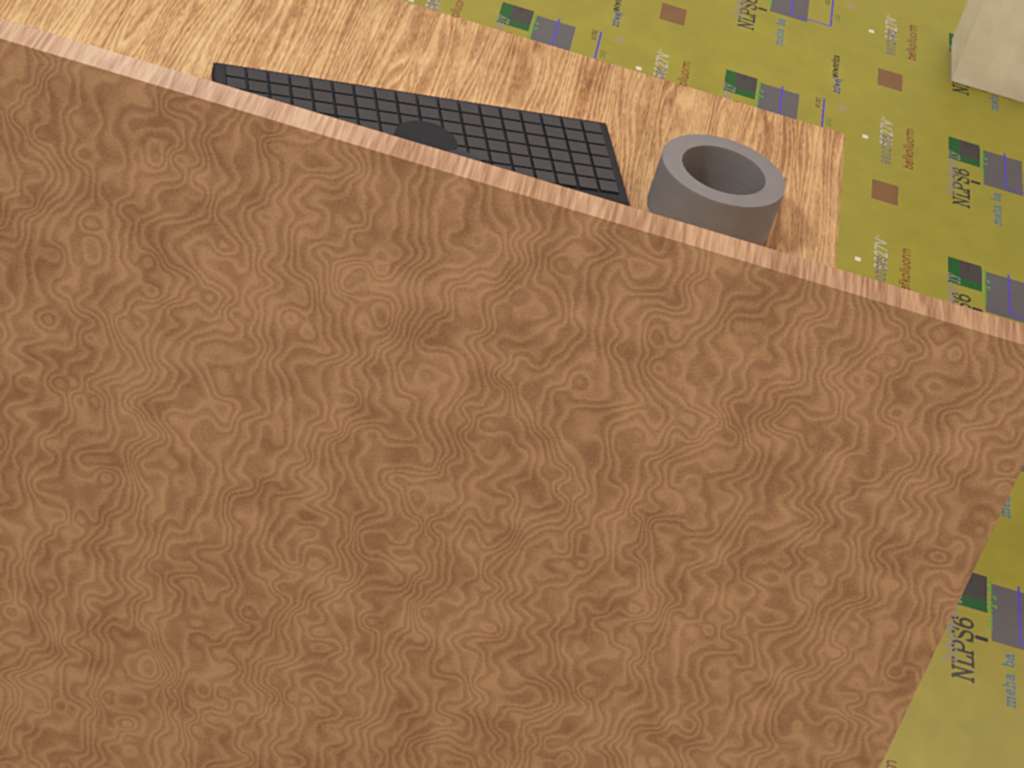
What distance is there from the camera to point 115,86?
1.339 metres

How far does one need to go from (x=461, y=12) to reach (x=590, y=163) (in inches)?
69.74

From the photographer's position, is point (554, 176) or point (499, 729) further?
point (554, 176)

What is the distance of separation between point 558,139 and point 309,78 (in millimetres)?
225

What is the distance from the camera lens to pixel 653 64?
399.7 cm

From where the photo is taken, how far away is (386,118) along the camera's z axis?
7.291 ft

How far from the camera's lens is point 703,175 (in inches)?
89.89

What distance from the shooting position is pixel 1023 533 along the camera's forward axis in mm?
3252

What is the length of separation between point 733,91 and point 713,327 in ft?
8.753

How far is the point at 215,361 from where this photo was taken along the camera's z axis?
142.9 centimetres

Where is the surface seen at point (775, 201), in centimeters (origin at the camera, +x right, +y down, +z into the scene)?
(22.7, -15.7, 221.6)

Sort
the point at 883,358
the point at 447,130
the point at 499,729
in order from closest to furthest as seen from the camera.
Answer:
the point at 883,358
the point at 499,729
the point at 447,130

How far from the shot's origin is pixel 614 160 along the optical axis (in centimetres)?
227.0

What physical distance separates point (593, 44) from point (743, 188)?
1.761 m

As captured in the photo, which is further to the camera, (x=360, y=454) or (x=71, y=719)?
(x=71, y=719)

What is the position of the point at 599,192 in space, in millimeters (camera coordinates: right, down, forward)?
(75, -165, 2220)

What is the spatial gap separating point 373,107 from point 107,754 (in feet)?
2.595

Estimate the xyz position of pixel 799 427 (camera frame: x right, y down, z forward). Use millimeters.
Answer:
(156, 24, 1398)

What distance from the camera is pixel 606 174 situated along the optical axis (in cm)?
224.1

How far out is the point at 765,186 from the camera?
2232 millimetres

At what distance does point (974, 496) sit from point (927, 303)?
12.0 cm

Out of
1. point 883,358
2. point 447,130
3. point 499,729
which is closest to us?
point 883,358
